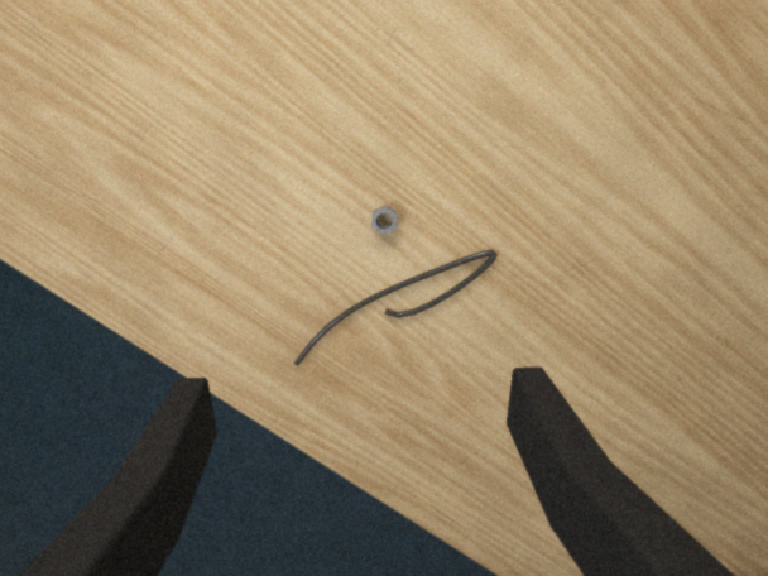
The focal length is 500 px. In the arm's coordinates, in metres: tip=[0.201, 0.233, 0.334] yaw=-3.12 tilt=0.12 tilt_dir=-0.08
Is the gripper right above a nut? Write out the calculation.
Nut: at (384, 228)
Where the gripper would land: (398, 170)
Error right in the picture ≈ -0.011 m
Error up in the picture ≈ -0.043 m
Picture right, in the arm's axes = (cos(yaw), sin(yaw)) = (cos(-3.12), sin(-3.12)) = (-1.000, -0.022)
Picture up, in the arm's axes = (-sin(yaw), cos(yaw)) = (0.022, -1.000)
Move = error right * picture right + error up * picture up = -0.011 * (-1.000, -0.022) + (-0.043) * (0.022, -1.000) = (0.010, 0.043) m
Target = tip + move = (0.201, 0.233) + (0.010, 0.043) = (0.211, 0.276) m
Distance to move = sqrt(0.010^2 + 0.043^2) = 0.044 m
Lined up (within 0.02 m)? 0.044 >= 0.02, so no
